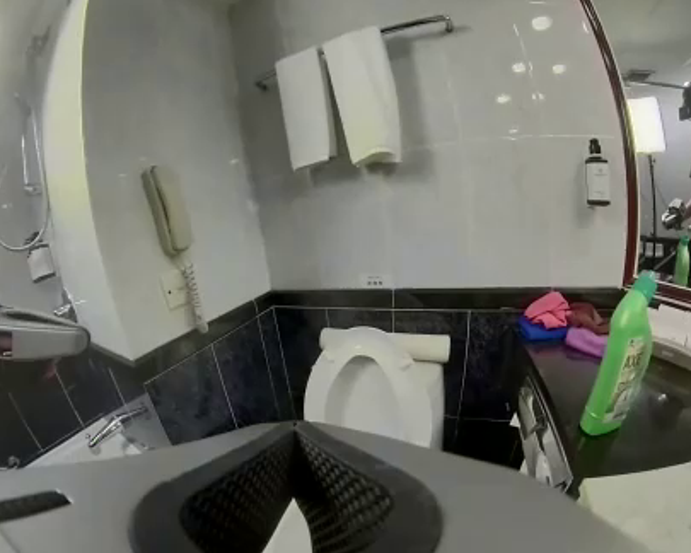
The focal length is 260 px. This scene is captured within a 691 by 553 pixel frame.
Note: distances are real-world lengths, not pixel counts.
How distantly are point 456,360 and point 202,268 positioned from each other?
2.702 ft

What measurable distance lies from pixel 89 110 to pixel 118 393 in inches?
30.75

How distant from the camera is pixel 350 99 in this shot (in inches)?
24.12

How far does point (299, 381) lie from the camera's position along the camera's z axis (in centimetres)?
102.4

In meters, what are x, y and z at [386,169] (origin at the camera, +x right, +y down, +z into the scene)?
(0.124, -0.307, 0.725)

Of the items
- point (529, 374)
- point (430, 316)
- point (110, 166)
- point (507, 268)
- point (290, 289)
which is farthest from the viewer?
point (290, 289)

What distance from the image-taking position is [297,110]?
2.193ft

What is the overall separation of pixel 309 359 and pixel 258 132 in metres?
0.875

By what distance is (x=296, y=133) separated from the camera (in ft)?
2.253

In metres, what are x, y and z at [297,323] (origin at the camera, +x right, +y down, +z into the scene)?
(-0.179, 0.179, 0.952)

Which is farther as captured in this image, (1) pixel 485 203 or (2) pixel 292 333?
(2) pixel 292 333

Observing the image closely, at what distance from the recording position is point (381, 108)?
0.596 meters

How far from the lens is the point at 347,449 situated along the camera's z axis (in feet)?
0.269

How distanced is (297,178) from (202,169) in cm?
30.6

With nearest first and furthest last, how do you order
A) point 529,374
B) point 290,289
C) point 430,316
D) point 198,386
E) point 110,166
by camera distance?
1. point 110,166
2. point 529,374
3. point 198,386
4. point 430,316
5. point 290,289

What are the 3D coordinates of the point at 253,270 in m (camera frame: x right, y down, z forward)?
(-0.321, -0.022, 0.861)

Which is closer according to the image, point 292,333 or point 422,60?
point 422,60

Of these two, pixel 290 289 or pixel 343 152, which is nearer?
pixel 343 152

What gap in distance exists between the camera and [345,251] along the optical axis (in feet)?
2.710

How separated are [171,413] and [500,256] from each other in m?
0.972

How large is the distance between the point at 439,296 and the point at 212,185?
29.89 inches

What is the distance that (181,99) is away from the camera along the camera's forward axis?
1.845 ft

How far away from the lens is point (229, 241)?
2.472 feet
